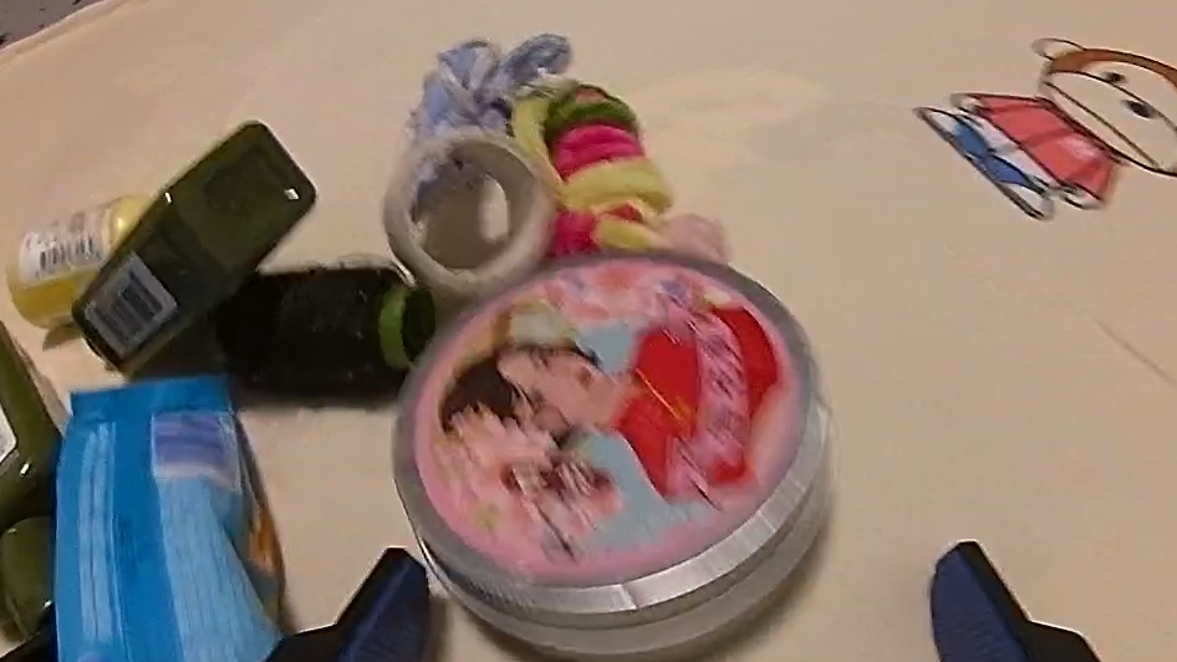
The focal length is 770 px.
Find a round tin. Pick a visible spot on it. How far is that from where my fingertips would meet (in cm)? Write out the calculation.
Where the fingertips would meet: pixel (681, 574), depth ~ 12.9 cm
Round tin: pixel (615, 441), depth ~ 10.8 cm
Ahead = object depth - fingertip depth = 10.8 - 12.9 = -2.1 cm
Right of the fingertips ~ -1.0 cm
Down from the fingertips ~ -2.5 cm
Straight-line distance = sqrt(ahead**2 + right**2 + down**2) = sqrt((-2.1)**2 + (-1.0)**2 + (-2.5)**2) = 3.4 cm
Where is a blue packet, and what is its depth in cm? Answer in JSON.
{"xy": [161, 540], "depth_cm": 10.5}
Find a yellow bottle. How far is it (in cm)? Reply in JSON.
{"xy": [67, 254], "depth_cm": 16.5}
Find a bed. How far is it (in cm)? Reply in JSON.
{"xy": [926, 354], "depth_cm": 14.8}
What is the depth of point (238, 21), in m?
0.321
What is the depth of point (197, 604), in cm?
9.9
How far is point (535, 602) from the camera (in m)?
0.095
